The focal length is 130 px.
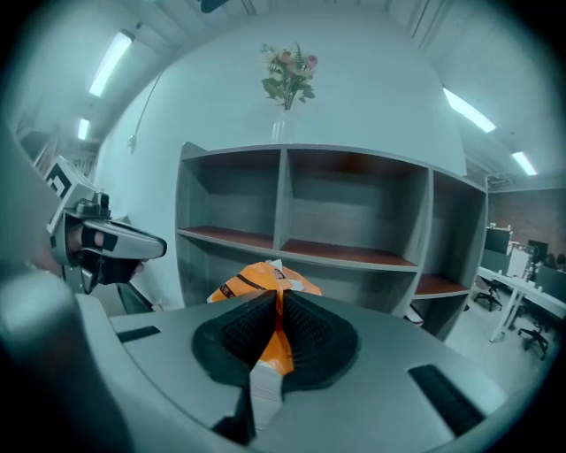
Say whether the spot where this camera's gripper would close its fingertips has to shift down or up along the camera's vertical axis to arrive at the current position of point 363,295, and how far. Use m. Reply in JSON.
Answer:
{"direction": "down", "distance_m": 0.170}

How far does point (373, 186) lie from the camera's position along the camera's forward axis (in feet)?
1.069

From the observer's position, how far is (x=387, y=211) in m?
0.323

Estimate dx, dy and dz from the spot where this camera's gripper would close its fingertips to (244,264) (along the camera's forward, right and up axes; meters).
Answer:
(0.333, -0.125, -0.083)

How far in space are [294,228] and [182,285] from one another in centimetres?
41.4

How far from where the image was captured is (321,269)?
15.02 inches

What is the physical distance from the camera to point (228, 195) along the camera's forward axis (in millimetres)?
432

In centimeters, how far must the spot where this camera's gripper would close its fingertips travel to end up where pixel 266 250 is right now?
17.1

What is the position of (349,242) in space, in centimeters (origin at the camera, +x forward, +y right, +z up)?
(35.7, 19.1, -5.2)

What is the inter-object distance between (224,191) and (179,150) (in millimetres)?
374

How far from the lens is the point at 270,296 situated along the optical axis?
0.317 feet

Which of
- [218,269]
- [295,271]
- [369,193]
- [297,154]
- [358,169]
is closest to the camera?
[297,154]

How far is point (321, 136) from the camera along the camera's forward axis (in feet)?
1.151

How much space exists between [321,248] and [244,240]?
0.190 m

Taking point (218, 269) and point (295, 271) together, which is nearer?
point (295, 271)

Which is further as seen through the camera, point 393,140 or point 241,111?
point 241,111

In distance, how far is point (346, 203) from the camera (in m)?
0.350

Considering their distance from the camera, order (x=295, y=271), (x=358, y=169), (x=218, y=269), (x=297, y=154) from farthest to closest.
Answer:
(x=218, y=269), (x=295, y=271), (x=358, y=169), (x=297, y=154)

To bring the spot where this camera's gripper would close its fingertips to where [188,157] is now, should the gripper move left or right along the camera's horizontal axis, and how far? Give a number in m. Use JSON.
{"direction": "left", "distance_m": 0.261}

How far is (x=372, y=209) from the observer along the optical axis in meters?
0.334

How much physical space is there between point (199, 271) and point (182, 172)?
34.8cm

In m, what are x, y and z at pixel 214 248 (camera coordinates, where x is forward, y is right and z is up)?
(0.463, -0.256, -0.088)

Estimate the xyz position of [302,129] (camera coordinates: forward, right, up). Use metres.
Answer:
(0.360, 0.061, 0.294)

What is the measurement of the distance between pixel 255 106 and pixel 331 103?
269mm

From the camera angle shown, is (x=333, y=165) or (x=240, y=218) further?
(x=240, y=218)

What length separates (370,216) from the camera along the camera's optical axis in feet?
1.104

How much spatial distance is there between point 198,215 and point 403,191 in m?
0.632
